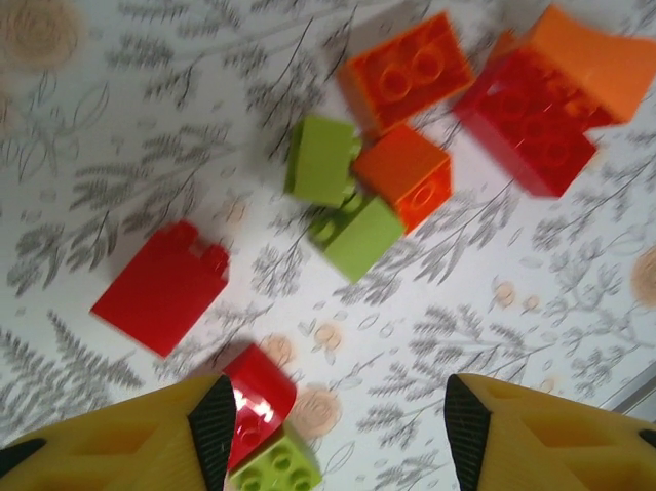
the small red brick seen at (257, 395) distance to camera = 0.17m
pixel (40, 137) distance to camera = 0.15m
pixel (104, 283) distance to camera = 0.17m
